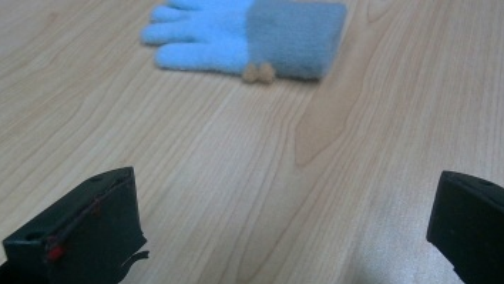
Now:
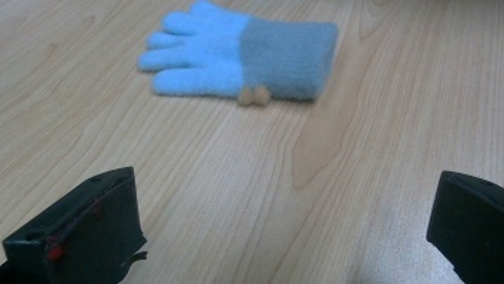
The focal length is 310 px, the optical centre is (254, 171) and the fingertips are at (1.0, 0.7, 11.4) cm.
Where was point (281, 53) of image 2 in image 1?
[288, 31]
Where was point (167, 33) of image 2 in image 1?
[172, 7]
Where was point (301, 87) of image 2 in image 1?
[307, 66]
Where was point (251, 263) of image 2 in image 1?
[251, 236]
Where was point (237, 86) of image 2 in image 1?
[242, 62]
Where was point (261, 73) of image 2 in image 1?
[267, 50]
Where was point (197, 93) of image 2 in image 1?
[201, 68]
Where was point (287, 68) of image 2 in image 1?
[293, 46]
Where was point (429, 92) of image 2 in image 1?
[435, 77]
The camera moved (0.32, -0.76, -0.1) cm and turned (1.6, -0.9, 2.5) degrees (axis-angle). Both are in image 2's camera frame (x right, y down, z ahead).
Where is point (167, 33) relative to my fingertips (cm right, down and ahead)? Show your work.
Same point in image 1: (172, 7)
Lens distortion: small
With the camera's turn undone = (172, 7) rotated by (-1.6, 0.9, -2.5) degrees = (172, 22)
Shift in y = 22 - 33 = -11 px
Pixels from centre = 22 - 171 = -149 px
Depth = (focal length * move down - pixels from centre * move ahead) / shift = (310 * (-0.76) - (-149) * (-0.1)) / (-11) = (-235.6 - 14.9) / (-11) = -250.5 / (-11) = 22.8 cm
Right of the camera = (x - centre x) * depth / focal length = (167 - 254) * 22.8 / 310 = -6.4 cm
Down from the camera = (y - centre y) * depth / focal length = (33 - 171) * 22.8 / 310 = -10.1 cm
Offset = (right, down, depth) - fingertips = (-6.4, -10.1, 22.8) - (1.0, 0.7, 11.4) = (-7.4, -10.8, 11.4) cm
Between the fingers? no
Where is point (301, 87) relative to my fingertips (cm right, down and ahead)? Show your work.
Same point in image 1: (307, 66)
Lens distortion: small
With the camera's turn undone = (307, 66) rotated by (-1.6, 0.9, -2.5) degrees = (307, 73)
Shift in y = 73 - 87 = -14 px
Pixels from centre = 73 - 171 = -98 px
Depth = (focal length * move down - pixels from centre * move ahead) / shift = (310 * (-0.76) - (-98) * (-0.1)) / (-14) = (-235.6 - 9.8) / (-14) = -245.4 / (-14) = 17.5 cm
Right of the camera = (x - centre x) * depth / focal length = (301 - 254) * 17.5 / 310 = 2.7 cm
Down from the camera = (y - centre y) * depth / focal length = (87 - 171) * 17.5 / 310 = -4.7 cm
Offset = (right, down, depth) - fingertips = (2.7, -4.7, 17.5) - (1.0, 0.7, 11.4) = (1.7, -5.4, 6.1) cm
Between the fingers? no
